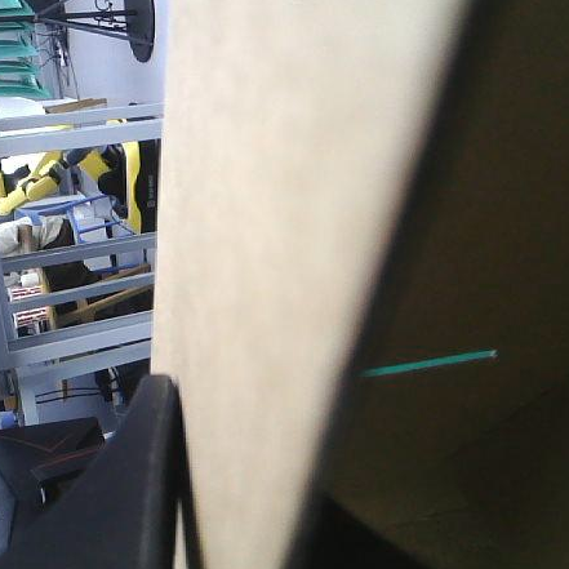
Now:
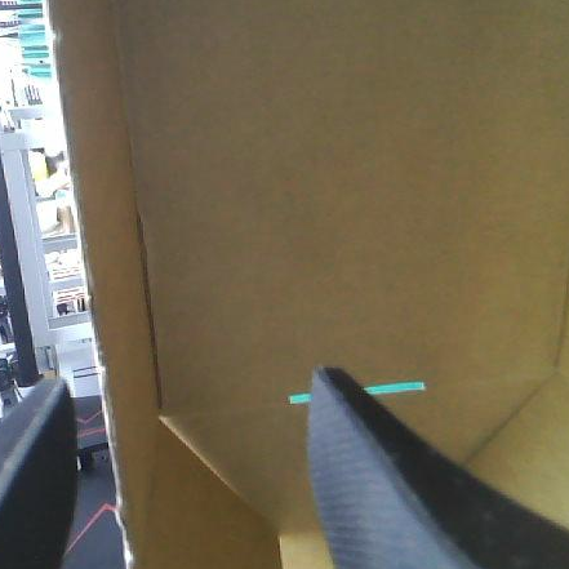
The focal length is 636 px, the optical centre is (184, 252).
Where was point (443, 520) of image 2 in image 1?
on the gripper
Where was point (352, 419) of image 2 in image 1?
on the gripper
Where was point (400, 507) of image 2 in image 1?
on the gripper
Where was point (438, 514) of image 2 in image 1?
on the gripper
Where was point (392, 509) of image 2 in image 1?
on the gripper
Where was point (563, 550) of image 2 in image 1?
on the gripper
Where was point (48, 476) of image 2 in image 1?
on the gripper
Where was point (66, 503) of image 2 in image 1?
on the gripper
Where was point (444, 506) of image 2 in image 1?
on the gripper
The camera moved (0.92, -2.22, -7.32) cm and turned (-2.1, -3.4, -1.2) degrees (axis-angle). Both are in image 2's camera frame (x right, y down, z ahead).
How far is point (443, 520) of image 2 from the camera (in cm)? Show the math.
Match in image 1: it moves with the camera, so can't triangulate
Depth: about 7.0 cm
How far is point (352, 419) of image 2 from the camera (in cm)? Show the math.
Match in image 1: it moves with the camera, so can't triangulate
Depth: about 9.5 cm
